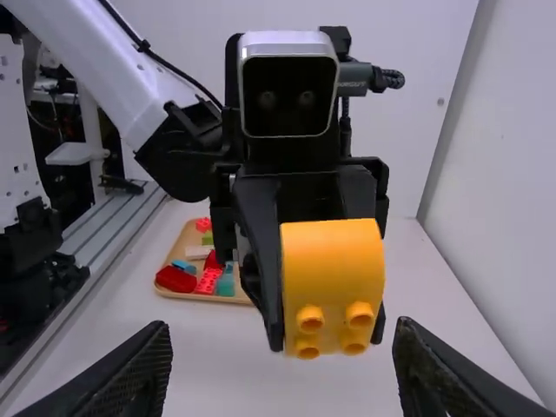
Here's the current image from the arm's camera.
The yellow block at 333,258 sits 28 millimeters from the gripper's fingertips.
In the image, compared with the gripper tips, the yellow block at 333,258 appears higher.
